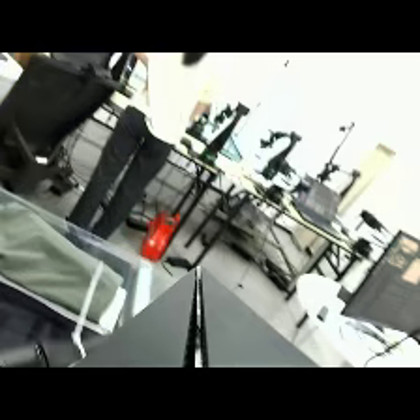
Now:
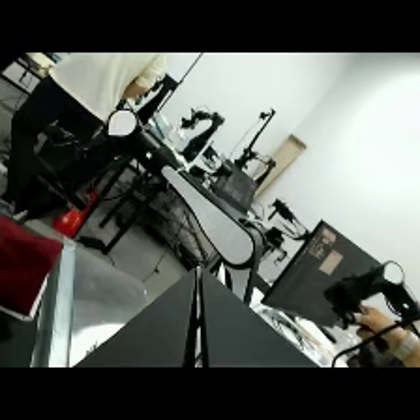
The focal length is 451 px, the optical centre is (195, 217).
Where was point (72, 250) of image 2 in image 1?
[149, 269]
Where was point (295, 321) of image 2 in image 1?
[383, 332]
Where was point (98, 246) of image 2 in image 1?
[185, 265]
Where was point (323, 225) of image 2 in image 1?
[402, 235]
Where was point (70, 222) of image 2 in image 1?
[156, 244]
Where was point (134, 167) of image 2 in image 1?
[216, 188]
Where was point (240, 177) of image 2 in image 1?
[322, 190]
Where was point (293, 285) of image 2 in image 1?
[374, 297]
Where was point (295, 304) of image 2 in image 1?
[379, 316]
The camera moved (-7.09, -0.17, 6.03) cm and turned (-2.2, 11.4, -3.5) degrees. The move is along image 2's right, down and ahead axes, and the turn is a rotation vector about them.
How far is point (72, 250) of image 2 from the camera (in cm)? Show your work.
Match in image 1: (149, 269)
Lens distortion: small
Corrected for the turn = (149, 269) rotated by (2.2, -11.4, 3.5) degrees = (53, 247)
Parallax in x = 53 - 72 = -19 px
Pixels from centre = 53 - 195 = -142 px
Depth = (focal length * move right - pixels from centre * move ahead) / parallax = (451 * (-7.09) - (-142) * 6.03) / (-19) = (-3197.59 - (-856.26)) / (-19) = -2341.33 / (-19) = 123.2 cm
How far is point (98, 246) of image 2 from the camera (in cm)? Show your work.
Match in image 1: (185, 265)
Lens distortion: small
Corrected for the turn = (185, 265) rotated by (2.2, -11.4, 3.5) degrees = (91, 245)
Parallax in x = 91 - 98 = -7 px, too small to triangulate
Depth by eye: about 302.9 cm
